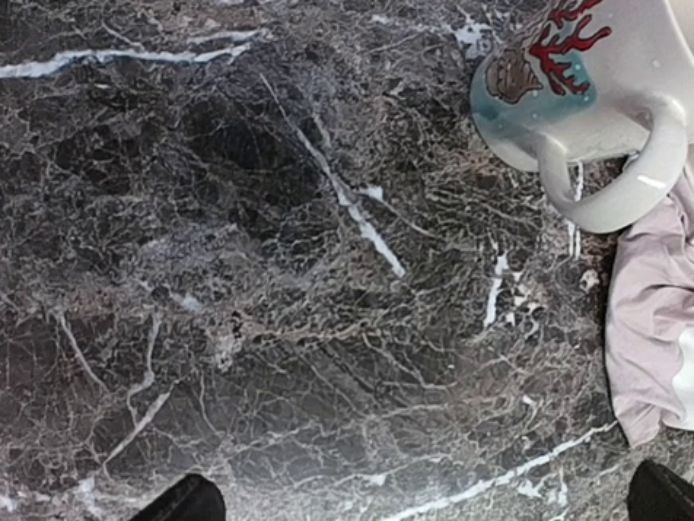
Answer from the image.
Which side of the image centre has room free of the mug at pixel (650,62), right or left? left
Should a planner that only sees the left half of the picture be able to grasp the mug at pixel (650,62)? no
